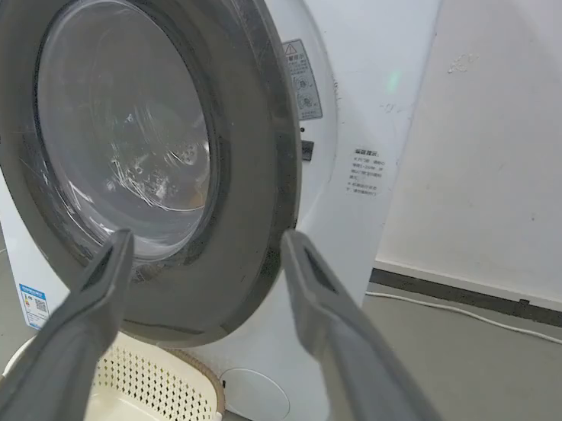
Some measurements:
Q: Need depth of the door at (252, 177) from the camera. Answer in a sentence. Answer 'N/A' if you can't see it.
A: From the viewpoint of this photo, the door at (252, 177) is 11.9 in away.
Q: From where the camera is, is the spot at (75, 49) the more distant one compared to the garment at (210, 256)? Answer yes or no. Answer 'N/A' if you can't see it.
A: N/A
